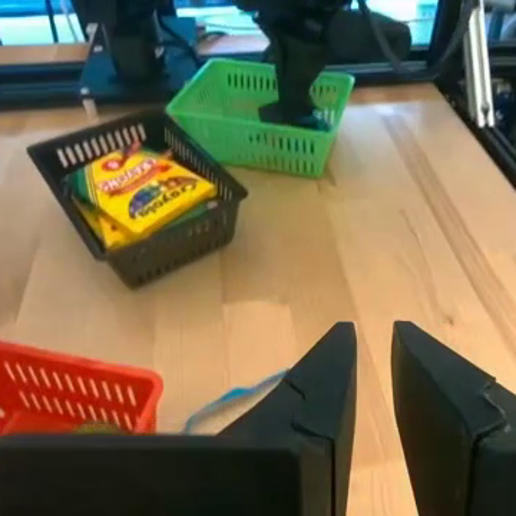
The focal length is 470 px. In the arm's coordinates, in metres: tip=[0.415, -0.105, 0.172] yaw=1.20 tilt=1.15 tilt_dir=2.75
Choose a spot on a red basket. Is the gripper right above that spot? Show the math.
Red basket: at (23, 394)
Going straight down, the gripper lands: below the image
Error right in the image ≈ -0.178 m
Error up in the image ≈ 0.070 m
Image right, in the arm's axes = (cos(yaw), sin(yaw)) = (cos(1.20), sin(1.20)) = (0.362, 0.932)
Image up, in the arm's axes = (-sin(yaw), cos(yaw)) = (-0.932, 0.362)
Move = error right × image right + error up × image up = -0.178 × (0.362, 0.932) + 0.070 × (-0.932, 0.362) = (-0.130, -0.141) m
New position = tip + move = (0.415, -0.105) + (-0.130, -0.141) = (0.285, -0.246) m
Length of the move = √((-0.130)² + (-0.141)²) = 0.192 m
Lined up (within 0.02 m)? 0.192 ≥ 0.02, so no
